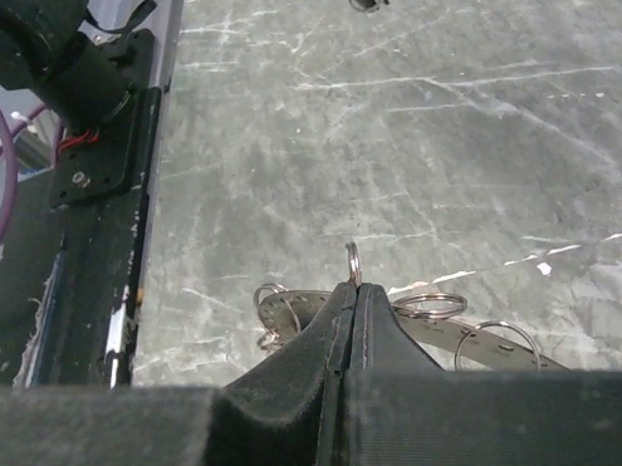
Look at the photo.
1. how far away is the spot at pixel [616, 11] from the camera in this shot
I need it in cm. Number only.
35
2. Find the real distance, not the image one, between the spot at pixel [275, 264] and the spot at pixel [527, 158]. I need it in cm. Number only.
17
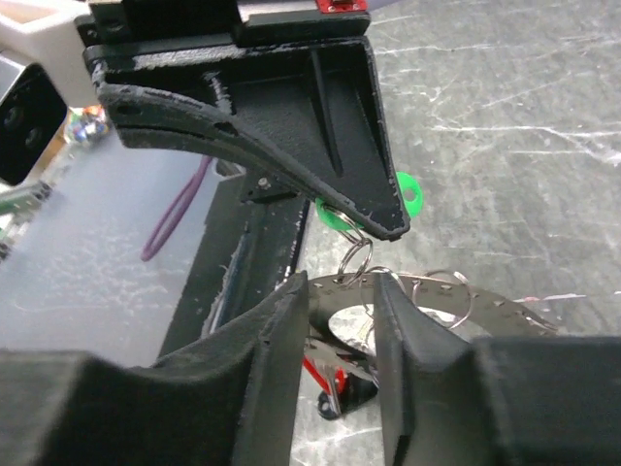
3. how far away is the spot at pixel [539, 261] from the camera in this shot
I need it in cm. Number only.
28
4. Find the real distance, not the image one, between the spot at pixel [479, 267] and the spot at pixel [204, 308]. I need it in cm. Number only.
25
